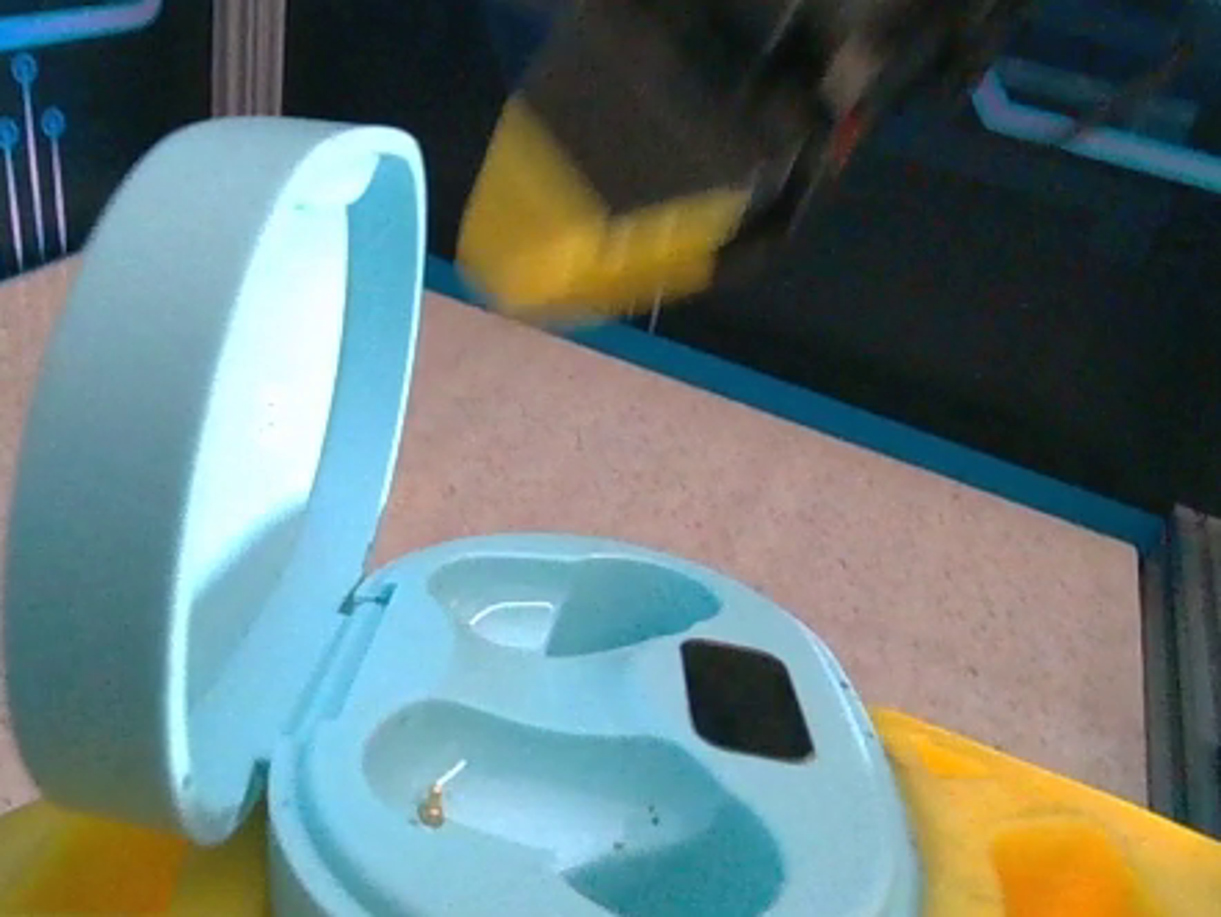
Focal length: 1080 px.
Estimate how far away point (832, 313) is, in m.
0.729
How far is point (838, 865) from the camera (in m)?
0.060
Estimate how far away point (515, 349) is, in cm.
72.4
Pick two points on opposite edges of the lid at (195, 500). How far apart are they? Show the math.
Physical size ≈ 4.1 cm
Endpoints: (117, 816), (291, 119)
Apparent size = √((291 - 117)² + (816 - 119)²) = 718 px
